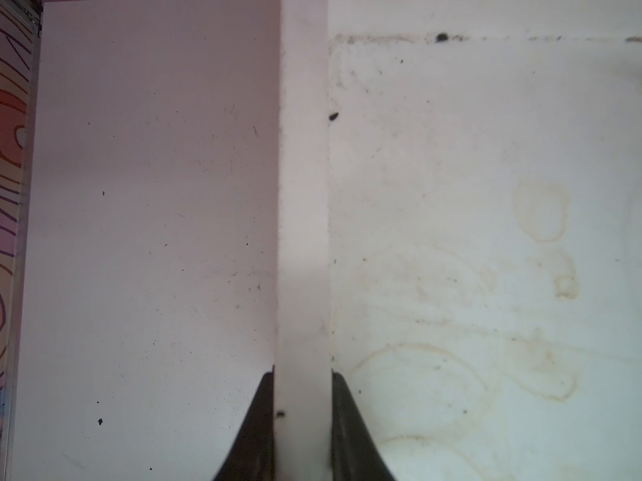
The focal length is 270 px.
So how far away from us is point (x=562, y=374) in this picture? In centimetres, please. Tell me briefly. Maybe 12.1cm.
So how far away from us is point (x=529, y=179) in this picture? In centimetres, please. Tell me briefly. Maybe 12.8cm.
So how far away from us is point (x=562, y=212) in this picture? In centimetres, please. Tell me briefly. Maybe 12.8cm.
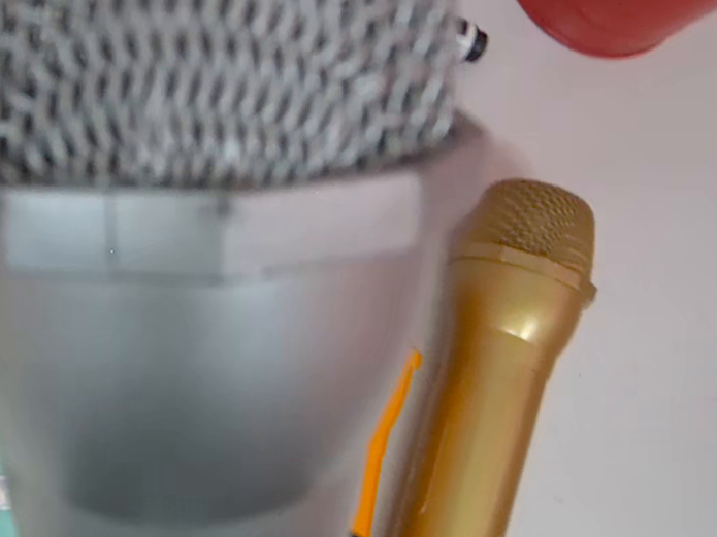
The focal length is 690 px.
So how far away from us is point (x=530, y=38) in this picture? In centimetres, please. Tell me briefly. Maybe 33.3cm.
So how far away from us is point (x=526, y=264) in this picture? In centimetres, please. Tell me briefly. Maybe 26.6cm.
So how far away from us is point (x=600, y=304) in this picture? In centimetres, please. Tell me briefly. Maybe 32.9cm.
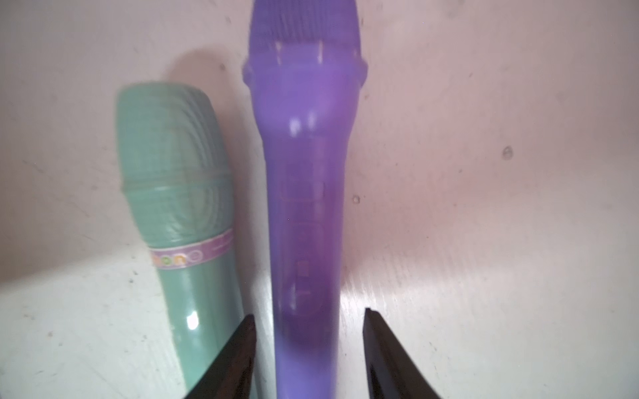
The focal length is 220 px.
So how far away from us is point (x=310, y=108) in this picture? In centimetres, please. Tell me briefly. Maybe 7.8cm.
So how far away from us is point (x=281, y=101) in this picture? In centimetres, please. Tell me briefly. Maybe 7.9cm.
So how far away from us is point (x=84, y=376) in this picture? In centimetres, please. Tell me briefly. Maybe 15.0cm.
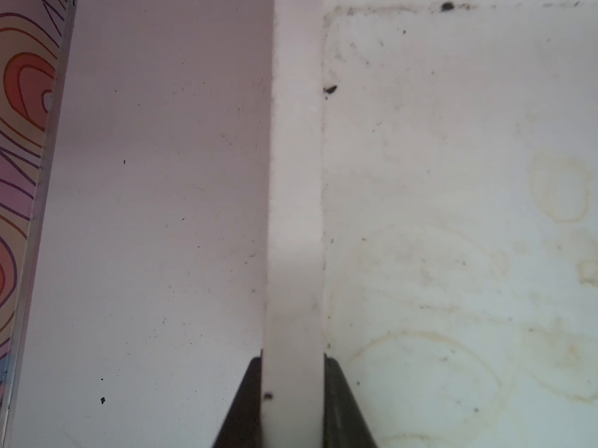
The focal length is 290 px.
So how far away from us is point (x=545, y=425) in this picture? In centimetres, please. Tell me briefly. Maybe 11.3cm.
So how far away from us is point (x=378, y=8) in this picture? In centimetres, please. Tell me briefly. Maybe 13.0cm.
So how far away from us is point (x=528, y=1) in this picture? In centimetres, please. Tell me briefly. Maybe 12.9cm.
